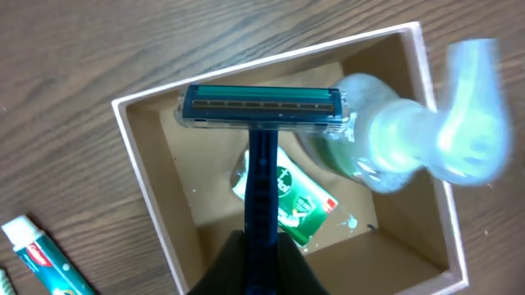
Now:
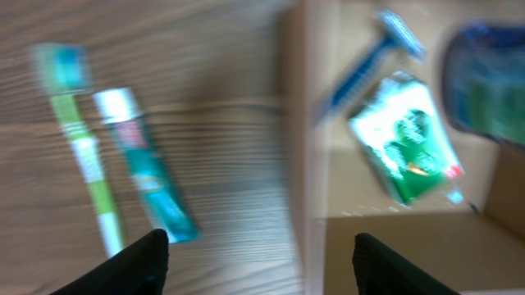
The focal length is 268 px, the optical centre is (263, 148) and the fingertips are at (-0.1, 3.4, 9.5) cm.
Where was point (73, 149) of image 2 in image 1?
out of view
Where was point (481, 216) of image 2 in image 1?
[378, 231]
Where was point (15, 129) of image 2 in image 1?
out of view
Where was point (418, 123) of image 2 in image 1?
[281, 176]
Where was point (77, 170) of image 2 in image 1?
out of view
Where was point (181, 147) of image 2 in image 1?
[93, 251]
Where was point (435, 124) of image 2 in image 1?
[296, 173]
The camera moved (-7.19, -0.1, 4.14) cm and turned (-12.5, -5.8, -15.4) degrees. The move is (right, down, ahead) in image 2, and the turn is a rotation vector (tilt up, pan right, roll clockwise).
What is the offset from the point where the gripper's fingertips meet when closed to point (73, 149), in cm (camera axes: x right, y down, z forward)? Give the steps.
Same point in image 1: out of view, so can't triangulate
Depth ≈ 22.3 cm
Right of the camera ≈ -16.1 cm
Down from the camera ≈ 0.1 cm
From the fingertips = (right, down, depth) - fingertips = (-16.1, 0.1, 22.3) - (-0.1, 3.4, 9.5) = (-16.0, -3.3, 12.8) cm
Between the fingers? no
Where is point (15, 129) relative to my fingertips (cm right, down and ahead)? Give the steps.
Same point in image 1: out of view, so can't triangulate
Depth ≈ 21.6 cm
Right of the camera ≈ -20.4 cm
Down from the camera ≈ -1.6 cm
From the fingertips = (right, down, depth) - fingertips = (-20.4, -1.6, 21.6) - (-0.1, 3.4, 9.5) = (-20.3, -5.0, 12.1) cm
Between the fingers? no
